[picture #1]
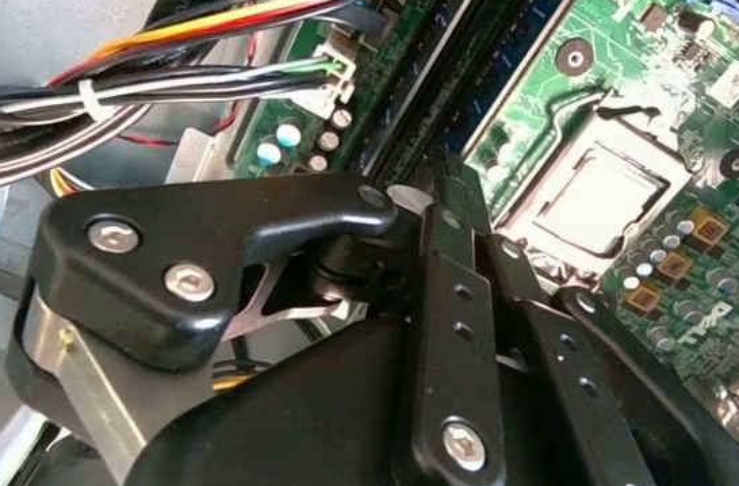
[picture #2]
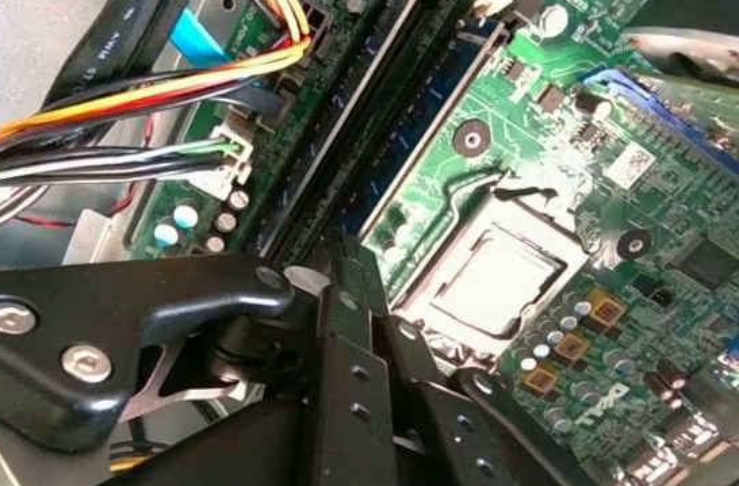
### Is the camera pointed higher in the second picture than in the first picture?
yes

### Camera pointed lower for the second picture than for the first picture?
no

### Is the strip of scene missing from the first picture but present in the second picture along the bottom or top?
top

